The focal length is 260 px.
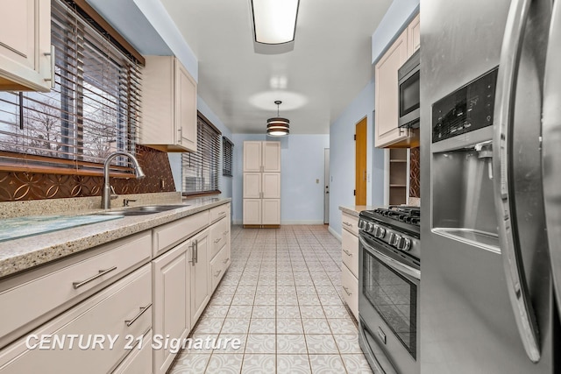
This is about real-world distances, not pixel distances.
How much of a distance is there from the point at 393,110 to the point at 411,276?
54.3 inches

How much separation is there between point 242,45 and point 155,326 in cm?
260

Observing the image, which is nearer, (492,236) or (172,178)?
(492,236)

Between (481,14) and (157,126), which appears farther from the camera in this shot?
(157,126)

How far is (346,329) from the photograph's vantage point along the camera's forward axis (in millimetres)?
1955

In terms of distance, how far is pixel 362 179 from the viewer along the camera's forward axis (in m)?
4.11

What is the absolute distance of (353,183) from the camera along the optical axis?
449cm

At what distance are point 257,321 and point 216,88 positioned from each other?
325cm

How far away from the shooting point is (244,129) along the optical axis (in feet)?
21.8

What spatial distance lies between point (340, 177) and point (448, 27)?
4.50 m

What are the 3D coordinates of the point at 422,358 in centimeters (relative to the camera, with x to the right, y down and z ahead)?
(49, 59, 90)

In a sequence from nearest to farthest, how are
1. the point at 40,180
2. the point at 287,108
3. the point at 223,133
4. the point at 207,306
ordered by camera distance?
the point at 40,180
the point at 207,306
the point at 287,108
the point at 223,133

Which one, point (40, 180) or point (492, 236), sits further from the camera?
point (40, 180)

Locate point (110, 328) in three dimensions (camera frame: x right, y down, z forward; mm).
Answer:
(-583, 488, 911)

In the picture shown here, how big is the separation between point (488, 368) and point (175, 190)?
316 cm

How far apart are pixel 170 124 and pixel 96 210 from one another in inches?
41.8

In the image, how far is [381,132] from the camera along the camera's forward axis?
7.34 feet

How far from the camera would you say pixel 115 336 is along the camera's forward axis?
93cm

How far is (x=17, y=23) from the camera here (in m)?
0.98

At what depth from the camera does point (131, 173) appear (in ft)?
7.38

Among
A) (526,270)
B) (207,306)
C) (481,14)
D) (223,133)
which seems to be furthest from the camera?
(223,133)

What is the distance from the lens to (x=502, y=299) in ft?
1.90

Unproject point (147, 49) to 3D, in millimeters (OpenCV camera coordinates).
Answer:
(-1161, -1203, 2314)
